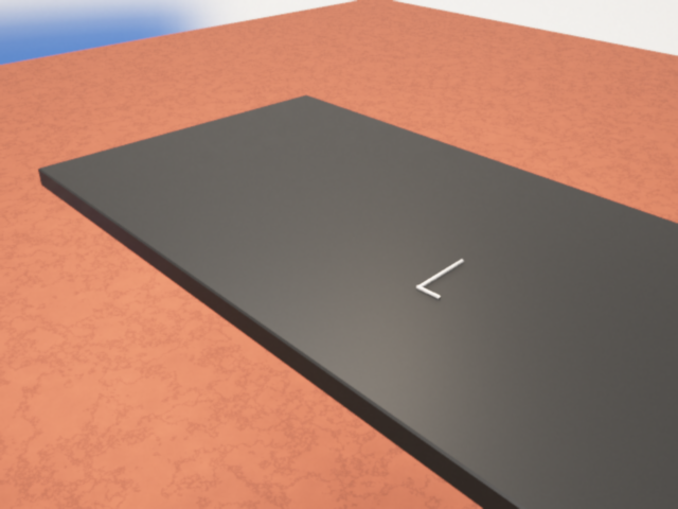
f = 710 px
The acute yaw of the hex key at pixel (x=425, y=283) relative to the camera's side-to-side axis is 46°.
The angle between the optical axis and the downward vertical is 60°.
